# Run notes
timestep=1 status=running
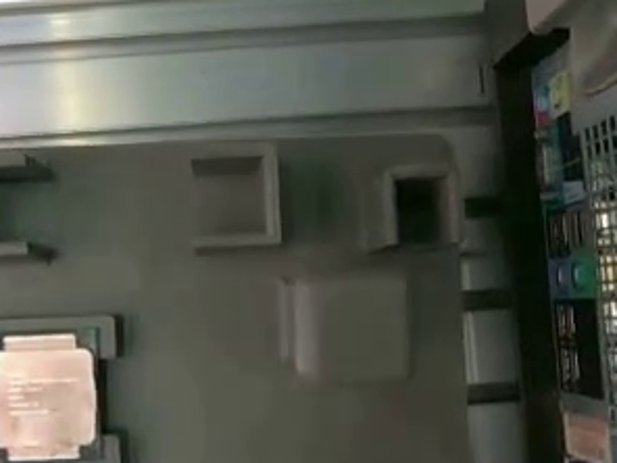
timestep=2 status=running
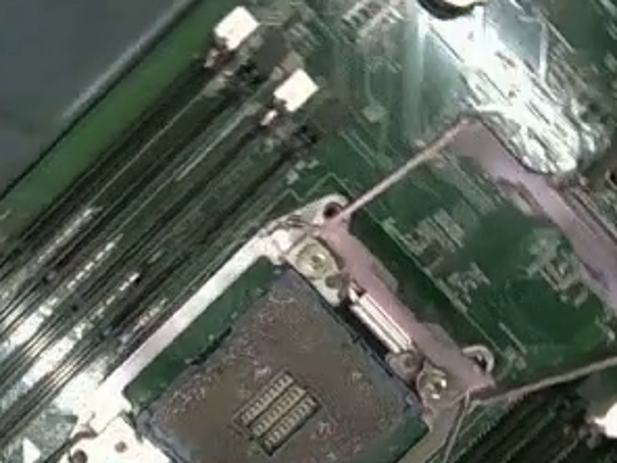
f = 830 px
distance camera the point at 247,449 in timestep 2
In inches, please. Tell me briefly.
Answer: About 8.5 inches.
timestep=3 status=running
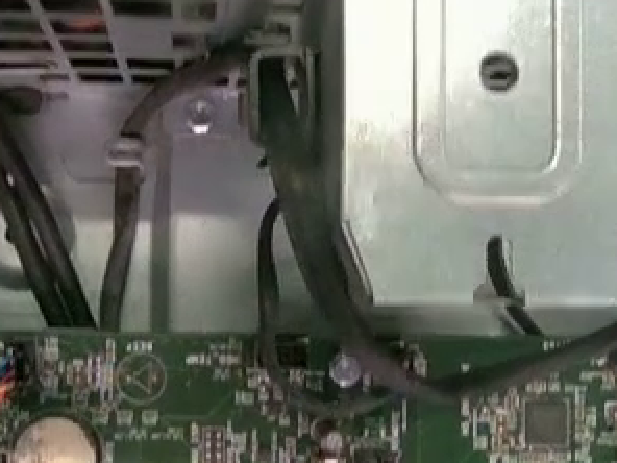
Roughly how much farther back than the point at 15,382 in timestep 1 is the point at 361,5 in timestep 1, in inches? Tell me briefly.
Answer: By about 2.0 inches.
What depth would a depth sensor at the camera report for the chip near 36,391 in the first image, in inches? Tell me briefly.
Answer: 12.3 inches, roughly.
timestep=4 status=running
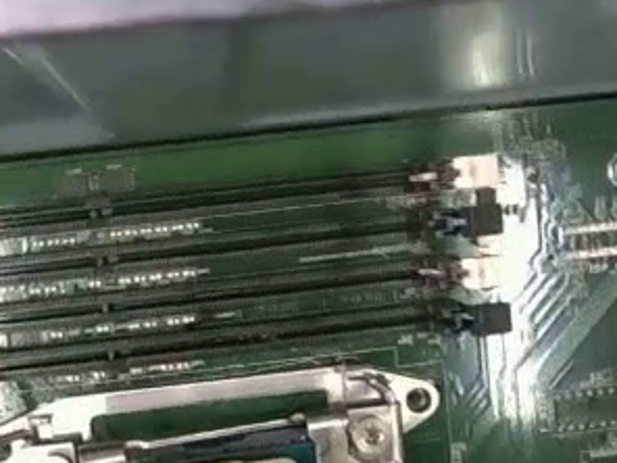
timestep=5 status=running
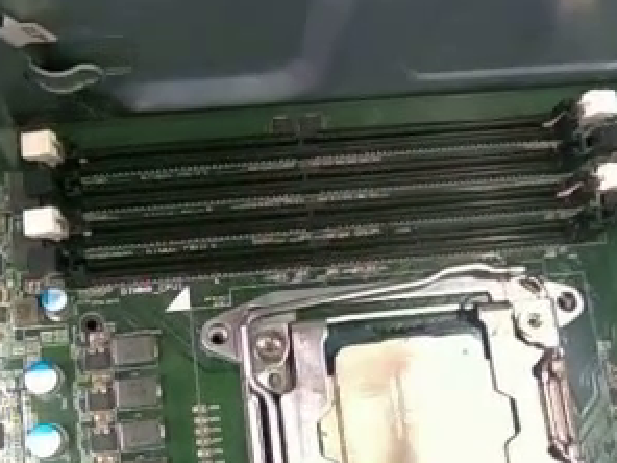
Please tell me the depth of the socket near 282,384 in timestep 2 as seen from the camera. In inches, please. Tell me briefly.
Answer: Somewhere near 8.5 inches.
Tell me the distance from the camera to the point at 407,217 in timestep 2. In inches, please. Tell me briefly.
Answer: About 8.8 inches from the camera.
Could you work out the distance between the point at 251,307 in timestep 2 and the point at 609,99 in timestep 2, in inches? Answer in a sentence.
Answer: They're about 4.3 inches apart.
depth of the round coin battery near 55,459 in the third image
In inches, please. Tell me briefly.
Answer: Looks like 7.5 inches.
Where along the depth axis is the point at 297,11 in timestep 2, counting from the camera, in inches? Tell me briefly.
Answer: Depth: 8.6 inches.
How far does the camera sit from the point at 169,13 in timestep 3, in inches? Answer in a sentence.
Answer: It's 6.3 inches away.
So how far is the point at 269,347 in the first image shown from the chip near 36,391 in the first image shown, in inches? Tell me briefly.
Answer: Around 3.7 inches, point to point.
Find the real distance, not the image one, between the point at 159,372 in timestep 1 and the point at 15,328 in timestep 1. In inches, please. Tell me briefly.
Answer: About 2.4 inches, straight-line.
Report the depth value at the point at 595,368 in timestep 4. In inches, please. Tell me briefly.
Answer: Estimated at 7.8 inches.
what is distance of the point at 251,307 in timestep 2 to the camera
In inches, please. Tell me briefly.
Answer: 8.5 inches or so.
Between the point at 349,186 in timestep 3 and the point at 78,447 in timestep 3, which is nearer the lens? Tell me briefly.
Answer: Closer: the point at 349,186 in timestep 3
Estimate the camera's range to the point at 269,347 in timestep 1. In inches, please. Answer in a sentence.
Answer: It's about 13.4 inches away.
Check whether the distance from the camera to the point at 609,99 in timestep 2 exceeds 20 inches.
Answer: No
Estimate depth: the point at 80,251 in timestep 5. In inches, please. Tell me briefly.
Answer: Around 8.2 inches.
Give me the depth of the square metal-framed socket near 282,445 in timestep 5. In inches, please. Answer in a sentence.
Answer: The square metal-framed socket near 282,445 in timestep 5 sits about 8.1 inches away.
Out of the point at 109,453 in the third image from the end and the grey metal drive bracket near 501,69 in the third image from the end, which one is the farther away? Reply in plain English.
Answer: Probably the point at 109,453 in the third image from the end.
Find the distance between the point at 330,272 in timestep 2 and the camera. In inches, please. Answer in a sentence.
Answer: It's roughly 8.5 inches from the lens.
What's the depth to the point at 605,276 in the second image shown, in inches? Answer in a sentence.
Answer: The camera is 9.0 inches from the point at 605,276 in the second image shown.
